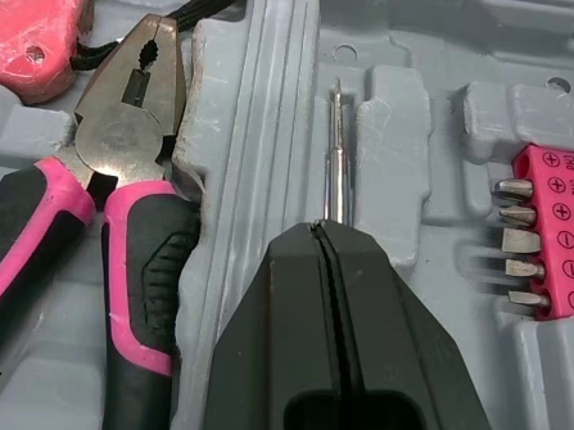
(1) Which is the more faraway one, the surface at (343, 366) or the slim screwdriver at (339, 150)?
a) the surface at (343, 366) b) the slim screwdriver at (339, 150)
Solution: b) the slim screwdriver at (339, 150)
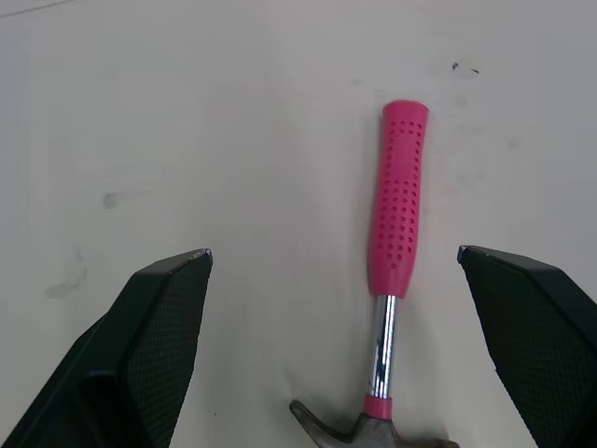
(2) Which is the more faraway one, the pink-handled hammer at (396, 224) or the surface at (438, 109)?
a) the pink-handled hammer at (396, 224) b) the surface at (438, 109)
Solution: b) the surface at (438, 109)
